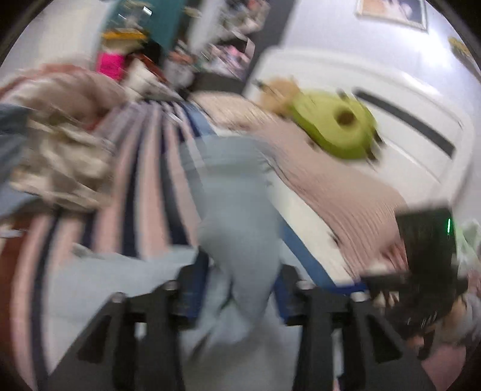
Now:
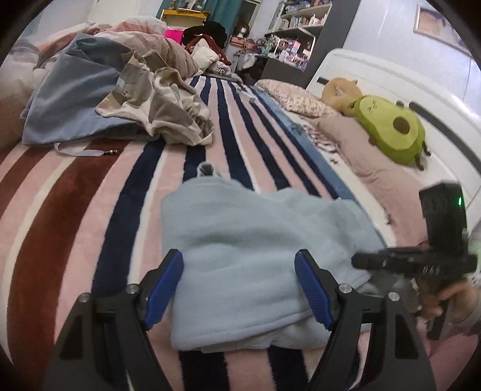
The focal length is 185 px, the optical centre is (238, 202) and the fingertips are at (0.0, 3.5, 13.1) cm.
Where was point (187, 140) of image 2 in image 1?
[76, 206]
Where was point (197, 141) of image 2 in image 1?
[87, 204]
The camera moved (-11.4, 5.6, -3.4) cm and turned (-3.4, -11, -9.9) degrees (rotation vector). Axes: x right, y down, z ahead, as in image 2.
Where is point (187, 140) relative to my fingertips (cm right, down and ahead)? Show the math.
In image 1: (76, 206)
Lens distortion: too large to triangulate
Depth ≈ 27.9 cm
Right of the camera ≈ -8.4 cm
Down from the camera ≈ -10.0 cm
Offset = (right, down, depth) - fingertips = (-8.4, -10.0, 27.9) - (0.0, 3.5, 13.1) = (-8.4, -13.5, 14.8) cm
Between the fingers? no
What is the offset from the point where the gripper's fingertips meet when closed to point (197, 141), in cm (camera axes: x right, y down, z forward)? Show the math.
In image 1: (87, 204)
Lens distortion: too large to triangulate
Depth ≈ 28.9 cm
Right of the camera ≈ -6.9 cm
Down from the camera ≈ -10.0 cm
Offset = (right, down, depth) - fingertips = (-6.9, -10.0, 28.9) - (0.0, 3.5, 13.1) = (-6.9, -13.5, 15.8) cm
Between the fingers? no
